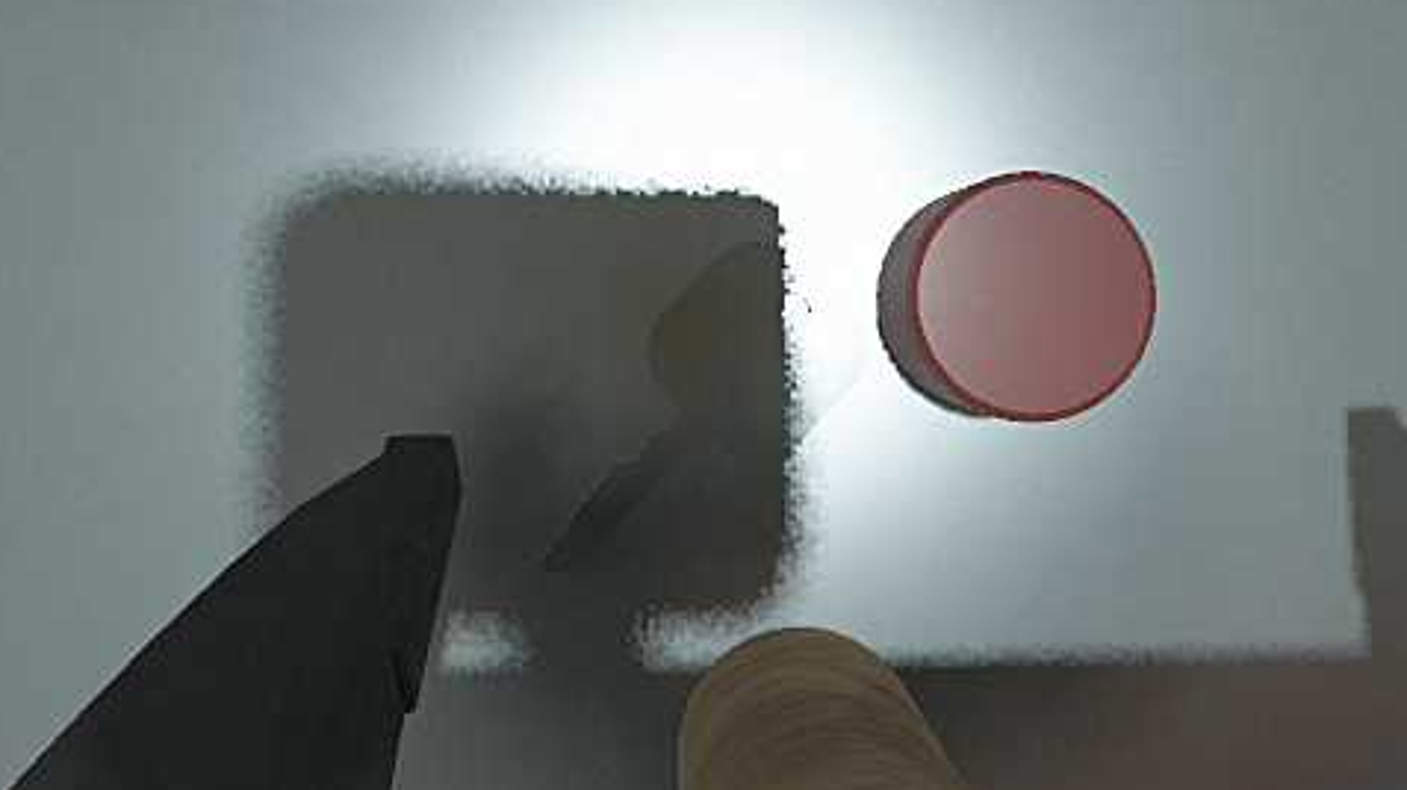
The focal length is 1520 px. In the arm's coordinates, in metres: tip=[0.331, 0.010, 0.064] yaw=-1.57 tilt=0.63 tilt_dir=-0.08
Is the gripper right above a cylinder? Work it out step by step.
Cylinder: at (1019, 296)
Going straight down, the gripper lands at: (917, 406)
Error right in the picture: about 0.008 m
Error up in the picture: about 0.015 m
Picture right, in the arm's axes = (cos(yaw), sin(yaw)) = (cos(-1.57), sin(-1.57)) = (0.001, -1.000)
Picture up, in the arm's axes = (-sin(yaw), cos(yaw)) = (1.000, 0.001)
Move = error right * picture right + error up * picture up = 0.008 * (0.001, -1.000) + 0.015 * (1.000, 0.001) = (0.015, -0.008) m
New position = tip + move = (0.331, 0.010) + (0.015, -0.008) = (0.346, 0.002) m
Length of the move = sqrt(0.015^2 + (-0.008)^2) = 0.017 m
Lined up (within 0.02 m)? 0.017 < 0.02, so yes
